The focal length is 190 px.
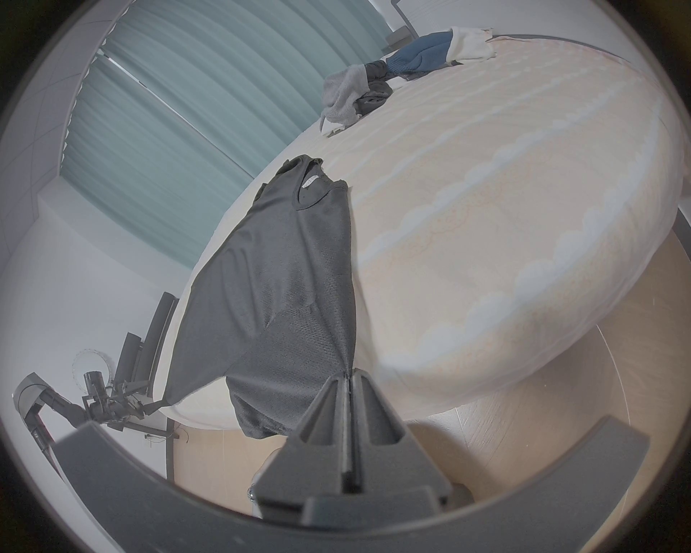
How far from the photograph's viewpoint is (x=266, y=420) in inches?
5.15

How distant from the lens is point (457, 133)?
0.137 m

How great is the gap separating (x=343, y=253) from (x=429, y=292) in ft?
0.228

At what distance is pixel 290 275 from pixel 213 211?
2.072 m

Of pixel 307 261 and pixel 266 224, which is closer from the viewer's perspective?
pixel 307 261

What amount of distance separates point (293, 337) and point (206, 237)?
7.846 ft

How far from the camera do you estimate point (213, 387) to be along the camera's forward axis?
183mm

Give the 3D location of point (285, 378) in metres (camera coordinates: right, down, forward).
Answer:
(-0.041, 0.070, 0.115)

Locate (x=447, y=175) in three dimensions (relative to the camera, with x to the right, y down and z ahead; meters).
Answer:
(0.080, -0.079, 0.122)

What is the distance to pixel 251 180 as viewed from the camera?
4.848 ft

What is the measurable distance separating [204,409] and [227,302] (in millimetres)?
169

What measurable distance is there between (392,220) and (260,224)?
264 millimetres

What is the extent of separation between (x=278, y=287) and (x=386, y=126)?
289 millimetres

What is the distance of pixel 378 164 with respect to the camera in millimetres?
194

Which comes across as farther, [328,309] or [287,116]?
[287,116]

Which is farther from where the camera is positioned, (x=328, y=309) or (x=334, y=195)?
(x=334, y=195)

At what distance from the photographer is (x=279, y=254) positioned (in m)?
0.205

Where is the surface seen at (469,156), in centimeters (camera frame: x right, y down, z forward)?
(10.0, -9.6, 11.6)

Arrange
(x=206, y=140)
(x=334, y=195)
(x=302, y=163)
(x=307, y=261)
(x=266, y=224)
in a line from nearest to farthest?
(x=307, y=261), (x=334, y=195), (x=266, y=224), (x=302, y=163), (x=206, y=140)

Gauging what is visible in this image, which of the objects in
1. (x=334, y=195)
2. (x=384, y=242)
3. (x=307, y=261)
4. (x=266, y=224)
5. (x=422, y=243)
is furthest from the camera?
(x=266, y=224)

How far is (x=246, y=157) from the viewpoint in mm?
1325

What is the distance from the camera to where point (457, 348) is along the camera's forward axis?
0.267ft

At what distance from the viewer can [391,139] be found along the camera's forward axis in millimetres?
211
